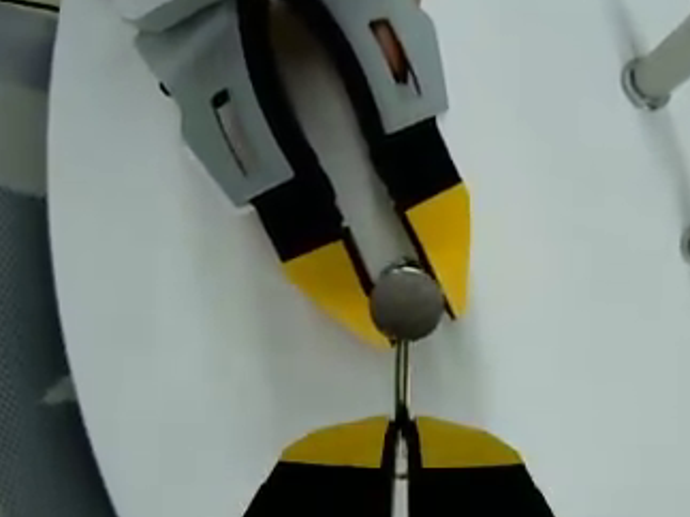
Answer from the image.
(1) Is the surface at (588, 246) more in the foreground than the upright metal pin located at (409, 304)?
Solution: No
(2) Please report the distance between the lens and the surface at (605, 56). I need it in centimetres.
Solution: About 16.8 cm
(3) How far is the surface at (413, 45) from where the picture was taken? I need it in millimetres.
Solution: About 118 mm
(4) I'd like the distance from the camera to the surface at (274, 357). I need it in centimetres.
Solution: About 18.5 cm
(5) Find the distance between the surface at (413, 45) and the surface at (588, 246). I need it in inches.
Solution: About 4.4 in
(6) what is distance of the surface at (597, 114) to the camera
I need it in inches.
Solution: About 6.6 in
